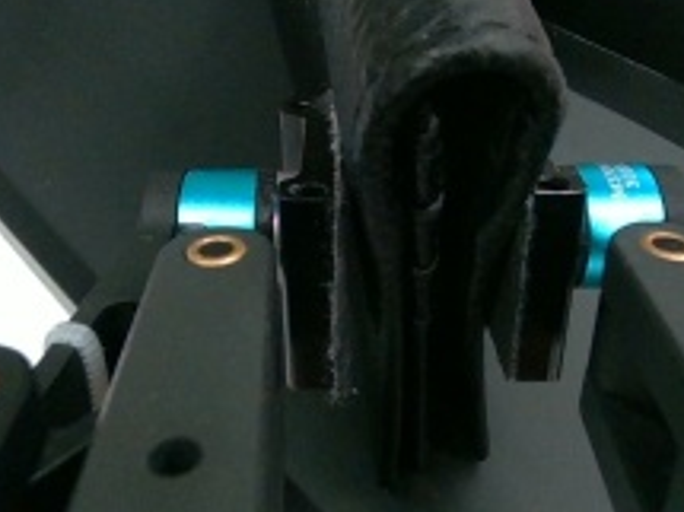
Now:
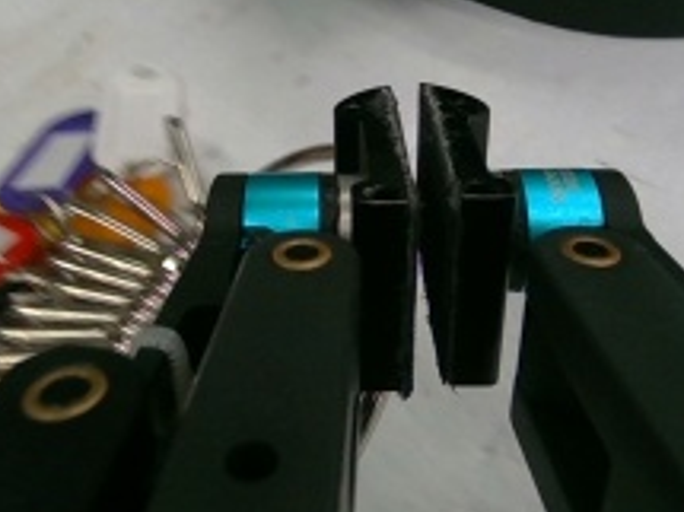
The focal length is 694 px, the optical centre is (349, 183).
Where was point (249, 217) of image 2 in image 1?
on the gripper
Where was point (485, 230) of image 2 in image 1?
on the gripper
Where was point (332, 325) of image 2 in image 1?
on the gripper
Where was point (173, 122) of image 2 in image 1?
out of view
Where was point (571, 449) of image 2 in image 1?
on the gripper
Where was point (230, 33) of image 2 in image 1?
out of view
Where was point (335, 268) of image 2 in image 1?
on the gripper
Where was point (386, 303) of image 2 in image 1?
on the gripper
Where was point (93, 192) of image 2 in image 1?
out of view
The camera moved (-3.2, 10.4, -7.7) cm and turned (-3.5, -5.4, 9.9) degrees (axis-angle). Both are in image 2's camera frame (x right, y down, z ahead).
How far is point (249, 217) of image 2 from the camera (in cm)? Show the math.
In image 1: it moves with the camera, so can't triangulate
Estimated depth ≈ 8.7 cm
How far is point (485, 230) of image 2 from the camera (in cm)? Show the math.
In image 1: it moves with the camera, so can't triangulate
Estimated depth ≈ 8.2 cm
